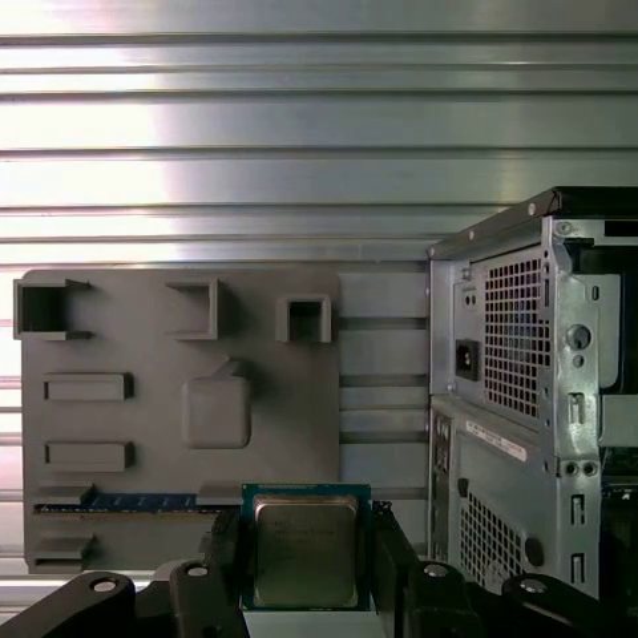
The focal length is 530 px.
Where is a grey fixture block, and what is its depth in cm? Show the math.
Position in the image: (84, 386)
Edges: (44, 387), (132, 387)
Size in the image = 132 − 44 = 88 px
Real size ≈ 5.9 cm
Depth = focal length × real size / size in the image = 530 × 5.9 / 88 = 35.5 cm
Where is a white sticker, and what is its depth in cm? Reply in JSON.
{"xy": [477, 431], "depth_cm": 27.2}
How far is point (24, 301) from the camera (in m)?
0.327
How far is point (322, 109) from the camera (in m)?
0.367
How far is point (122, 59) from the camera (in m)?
0.367
